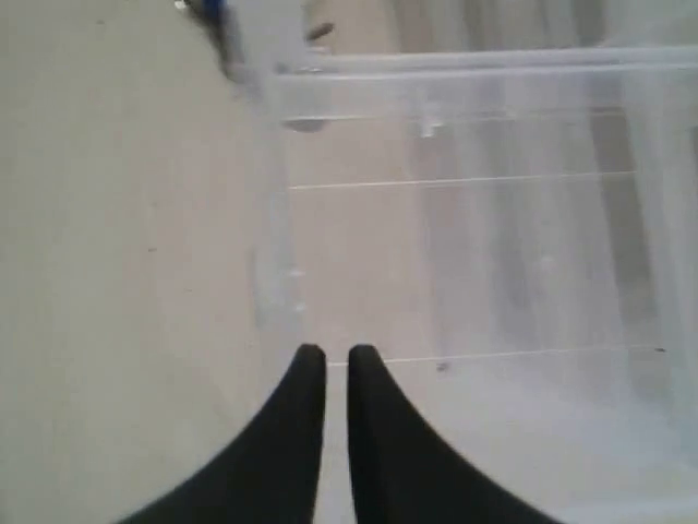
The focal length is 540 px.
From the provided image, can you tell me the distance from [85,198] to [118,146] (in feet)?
0.105

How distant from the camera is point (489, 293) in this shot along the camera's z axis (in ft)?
1.136

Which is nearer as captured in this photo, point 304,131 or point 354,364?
point 354,364

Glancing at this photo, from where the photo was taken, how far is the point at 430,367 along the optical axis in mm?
336

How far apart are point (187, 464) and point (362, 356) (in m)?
0.232

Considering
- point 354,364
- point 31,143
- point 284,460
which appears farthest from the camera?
point 31,143

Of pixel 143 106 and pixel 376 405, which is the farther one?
pixel 143 106

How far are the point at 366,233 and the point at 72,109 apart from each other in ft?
0.572

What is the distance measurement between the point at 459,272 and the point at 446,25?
15.9 centimetres

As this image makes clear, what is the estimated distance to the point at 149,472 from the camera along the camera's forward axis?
0.963ft

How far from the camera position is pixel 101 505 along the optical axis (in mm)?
286

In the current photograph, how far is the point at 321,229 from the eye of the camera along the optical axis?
322mm

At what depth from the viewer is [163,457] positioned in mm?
296

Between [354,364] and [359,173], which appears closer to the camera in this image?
[354,364]

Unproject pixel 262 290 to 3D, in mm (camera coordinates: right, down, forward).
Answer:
(-50, 29, 313)

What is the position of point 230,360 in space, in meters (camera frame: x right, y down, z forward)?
(-0.067, 0.068, 0.307)

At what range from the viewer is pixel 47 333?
0.280 meters

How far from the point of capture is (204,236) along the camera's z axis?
30.4 centimetres

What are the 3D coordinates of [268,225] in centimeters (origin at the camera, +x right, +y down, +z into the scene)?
(-4.6, -0.9, 31.4)

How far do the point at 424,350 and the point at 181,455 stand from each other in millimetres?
153

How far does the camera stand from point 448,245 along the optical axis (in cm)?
34.3

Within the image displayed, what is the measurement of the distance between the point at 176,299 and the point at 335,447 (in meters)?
0.128

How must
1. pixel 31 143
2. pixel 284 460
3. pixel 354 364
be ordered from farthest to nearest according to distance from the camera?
pixel 31 143
pixel 354 364
pixel 284 460
